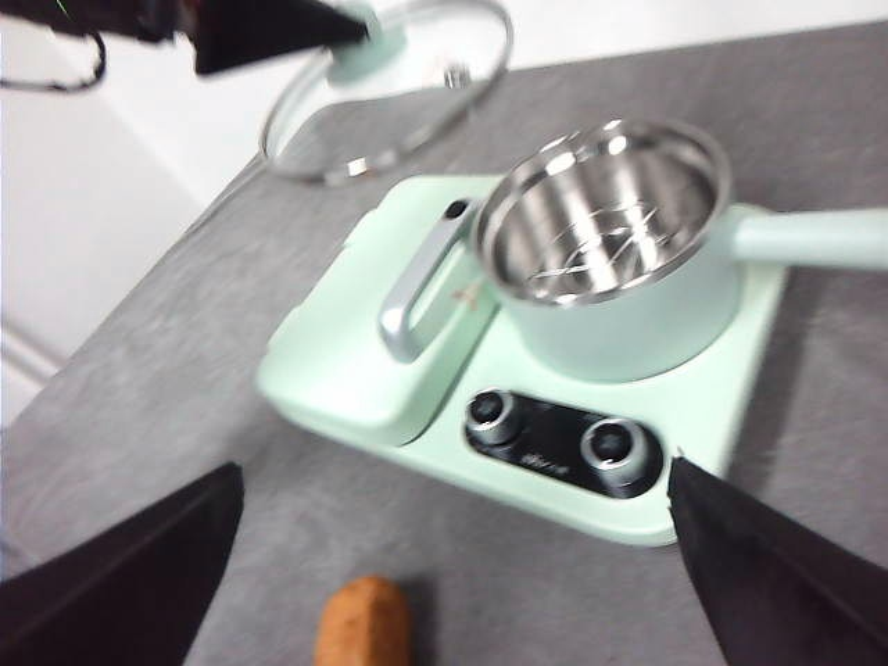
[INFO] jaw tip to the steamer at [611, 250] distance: 0.315 metres
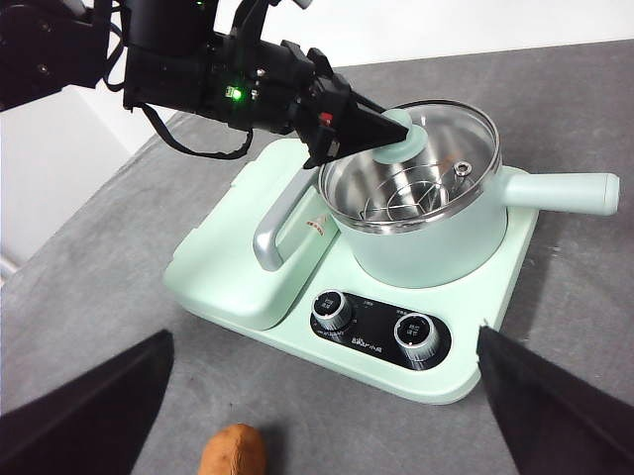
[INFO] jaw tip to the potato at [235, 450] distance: 0.300 metres
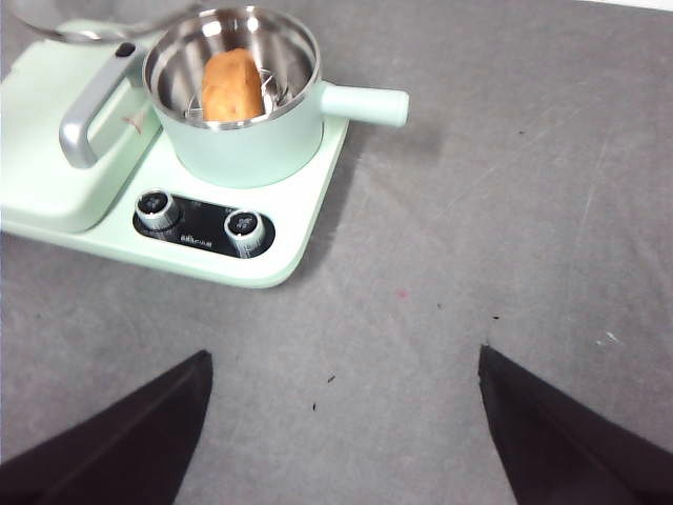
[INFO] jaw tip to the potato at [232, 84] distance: 0.352 metres
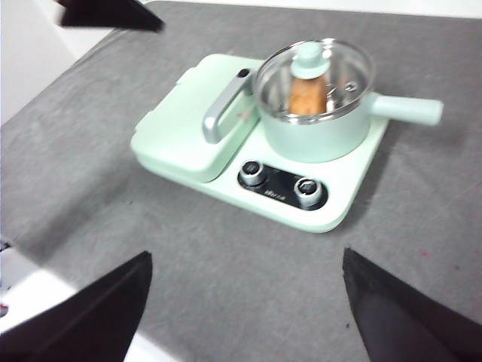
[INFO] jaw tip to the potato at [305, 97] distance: 0.357 metres
